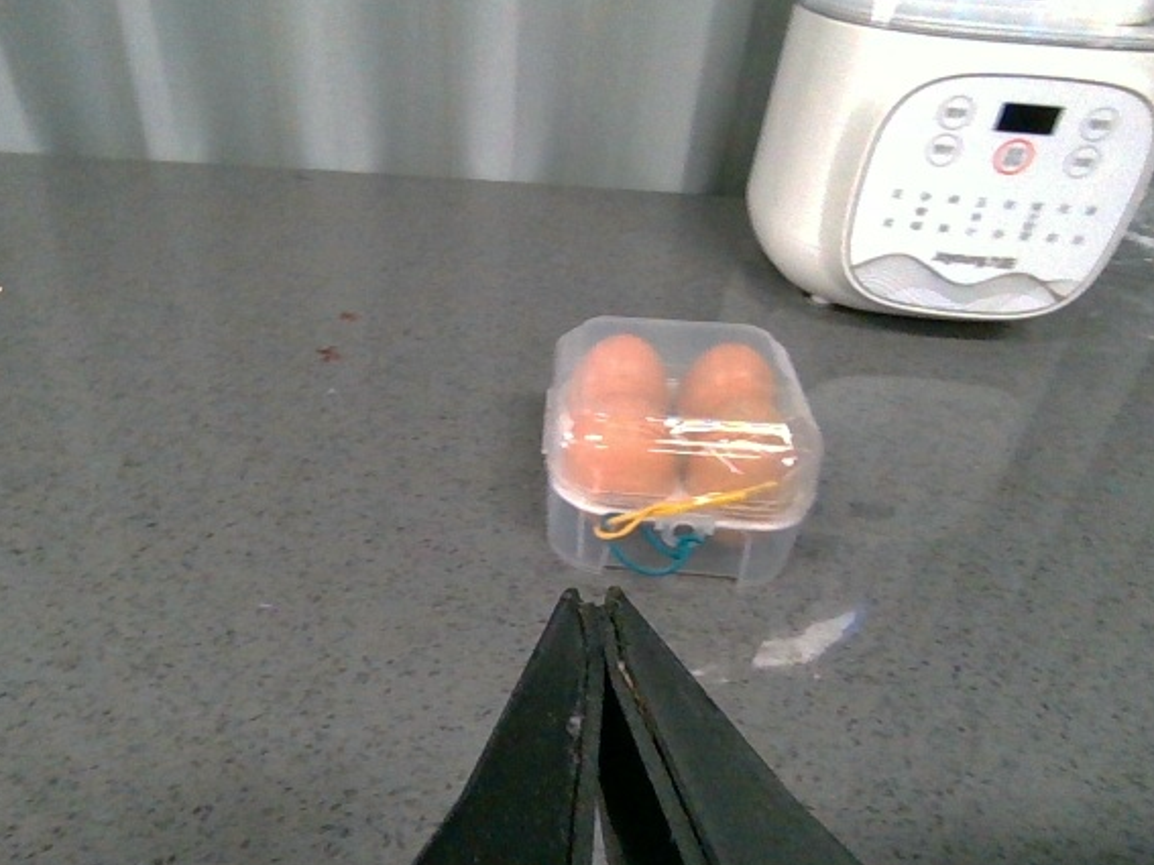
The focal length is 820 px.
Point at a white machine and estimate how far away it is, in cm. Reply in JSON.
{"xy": [959, 149], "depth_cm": 42.0}
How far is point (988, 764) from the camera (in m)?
0.24
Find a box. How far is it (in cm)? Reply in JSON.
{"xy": [682, 436], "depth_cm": 28.9}
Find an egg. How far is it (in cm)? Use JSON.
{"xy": [727, 373], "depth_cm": 31.7}
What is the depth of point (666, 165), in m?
0.70
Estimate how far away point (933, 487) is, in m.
0.37
